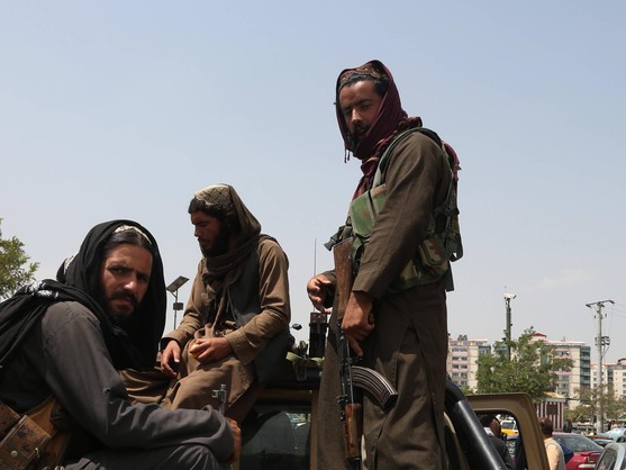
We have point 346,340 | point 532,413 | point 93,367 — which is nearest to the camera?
point 93,367

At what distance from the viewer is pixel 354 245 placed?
3.02 meters

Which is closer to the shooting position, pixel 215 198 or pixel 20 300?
pixel 20 300

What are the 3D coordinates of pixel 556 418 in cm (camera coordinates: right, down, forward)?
(1433, 1080, 4490)

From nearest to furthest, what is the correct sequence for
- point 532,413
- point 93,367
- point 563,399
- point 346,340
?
1. point 93,367
2. point 346,340
3. point 532,413
4. point 563,399

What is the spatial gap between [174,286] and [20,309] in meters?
6.56

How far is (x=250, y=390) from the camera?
3.44 m

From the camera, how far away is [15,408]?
7.09 feet

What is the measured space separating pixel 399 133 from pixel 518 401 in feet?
4.65

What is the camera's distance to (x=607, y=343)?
187 ft

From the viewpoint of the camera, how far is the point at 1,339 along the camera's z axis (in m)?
2.18

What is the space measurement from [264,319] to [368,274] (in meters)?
0.89

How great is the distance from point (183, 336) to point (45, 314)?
155 cm

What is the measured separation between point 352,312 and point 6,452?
1202 millimetres

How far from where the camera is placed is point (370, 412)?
2.69m

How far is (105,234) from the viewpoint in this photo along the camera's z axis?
99.4 inches

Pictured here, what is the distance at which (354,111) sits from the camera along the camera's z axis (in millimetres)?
3254

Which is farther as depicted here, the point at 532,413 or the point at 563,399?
the point at 563,399

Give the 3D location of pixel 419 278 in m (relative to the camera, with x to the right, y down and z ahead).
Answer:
(0.38, 0.16, 2.76)

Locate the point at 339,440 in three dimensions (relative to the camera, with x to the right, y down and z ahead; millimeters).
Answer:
(103, 778, 2926)

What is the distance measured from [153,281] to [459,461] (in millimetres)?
1908

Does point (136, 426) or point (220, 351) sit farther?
point (220, 351)

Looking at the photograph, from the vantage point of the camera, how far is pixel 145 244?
2595 millimetres
